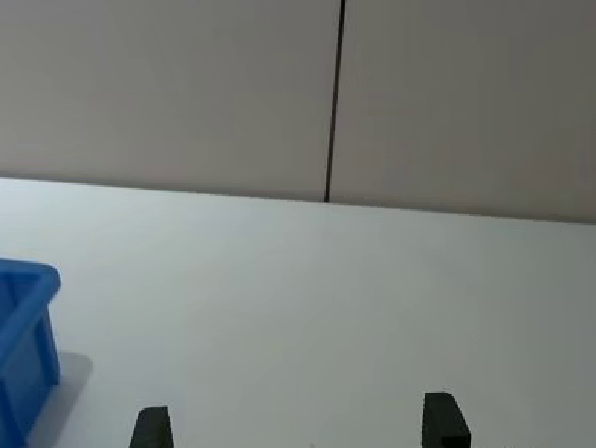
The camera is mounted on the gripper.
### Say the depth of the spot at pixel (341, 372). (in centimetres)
38

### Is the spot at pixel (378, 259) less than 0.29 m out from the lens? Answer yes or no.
No

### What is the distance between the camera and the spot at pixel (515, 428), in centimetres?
35

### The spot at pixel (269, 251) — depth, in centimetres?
50

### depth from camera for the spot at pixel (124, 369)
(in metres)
0.38

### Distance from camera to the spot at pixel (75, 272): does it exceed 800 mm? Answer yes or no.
No

